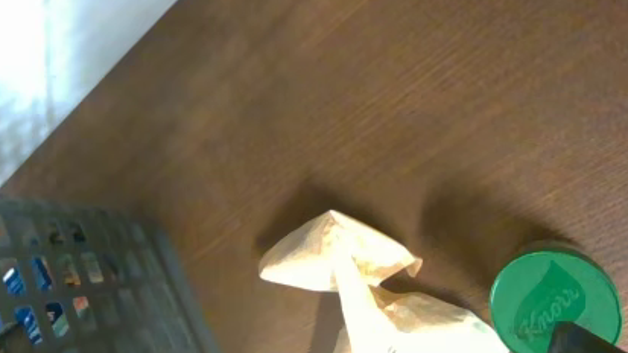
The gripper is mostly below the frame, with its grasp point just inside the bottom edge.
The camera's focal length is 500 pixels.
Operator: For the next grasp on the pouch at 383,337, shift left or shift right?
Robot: right
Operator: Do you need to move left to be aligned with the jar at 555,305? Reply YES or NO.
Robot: NO
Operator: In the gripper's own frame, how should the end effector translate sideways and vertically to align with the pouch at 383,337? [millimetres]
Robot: right: 58 millimetres and down: 170 millimetres
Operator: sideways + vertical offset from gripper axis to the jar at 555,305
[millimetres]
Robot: right: 141 millimetres and down: 108 millimetres
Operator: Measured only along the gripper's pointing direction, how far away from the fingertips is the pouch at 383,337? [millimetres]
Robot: 183 millimetres
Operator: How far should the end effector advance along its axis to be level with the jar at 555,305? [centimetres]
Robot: 14.1 centimetres
